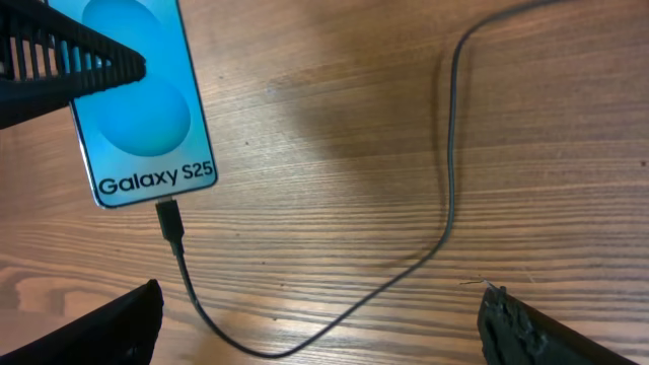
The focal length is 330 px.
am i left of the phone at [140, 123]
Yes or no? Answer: No.
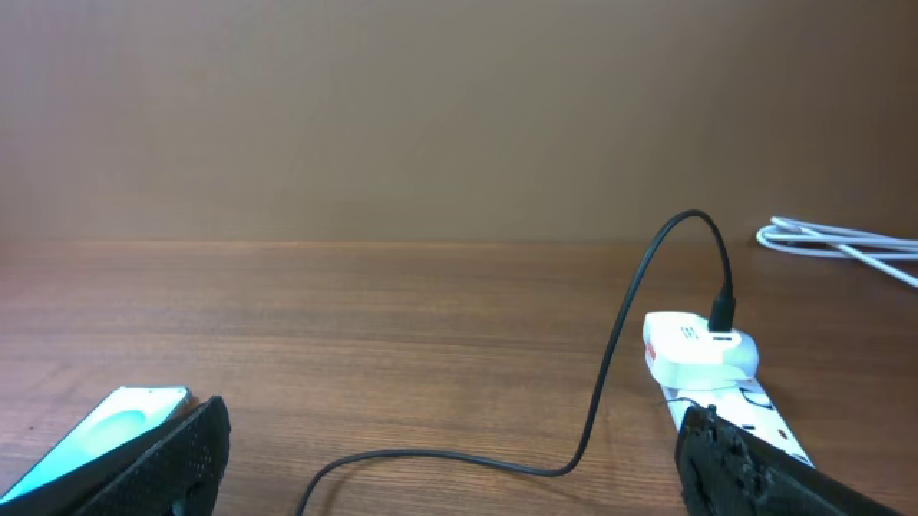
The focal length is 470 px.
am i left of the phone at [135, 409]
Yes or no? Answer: No.
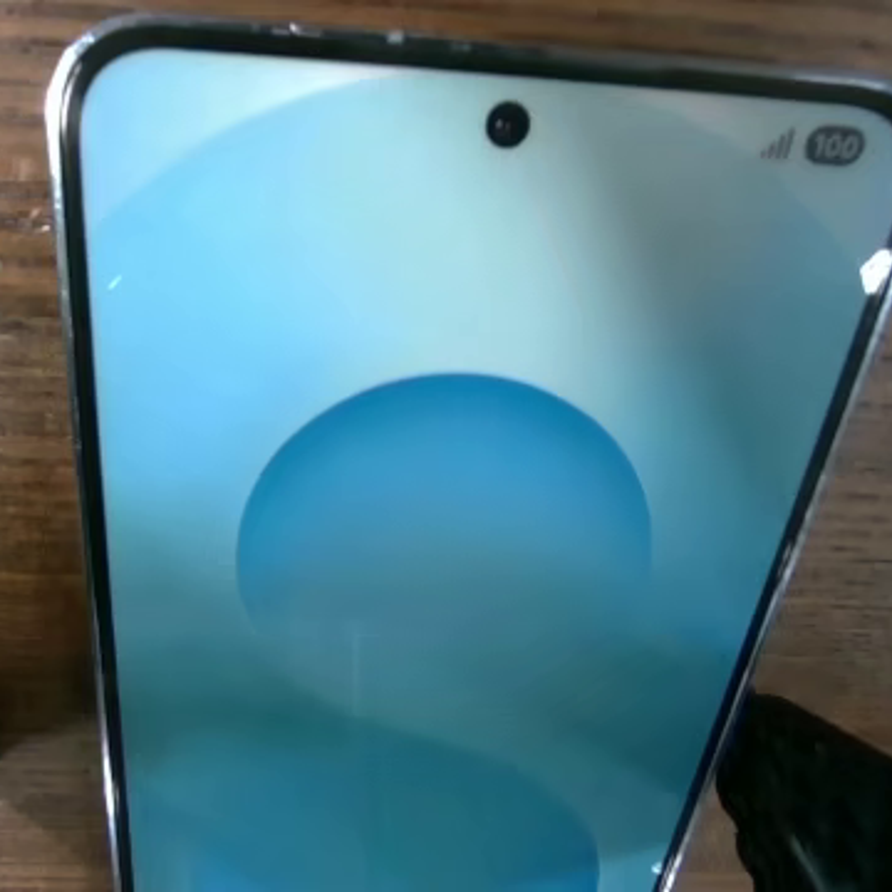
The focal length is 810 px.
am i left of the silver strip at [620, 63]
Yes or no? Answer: Yes.
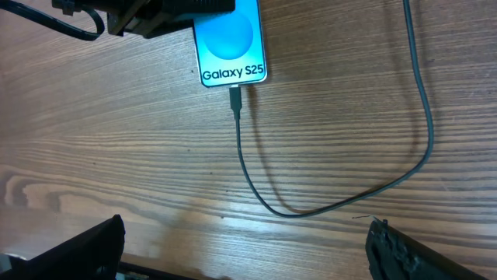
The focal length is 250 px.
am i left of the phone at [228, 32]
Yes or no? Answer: No.
